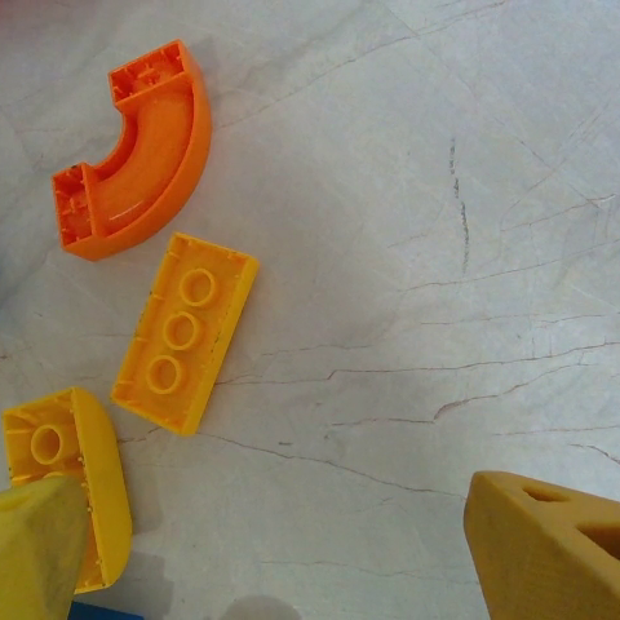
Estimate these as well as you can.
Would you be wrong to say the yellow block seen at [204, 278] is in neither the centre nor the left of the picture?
yes
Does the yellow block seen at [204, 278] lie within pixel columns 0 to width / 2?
yes
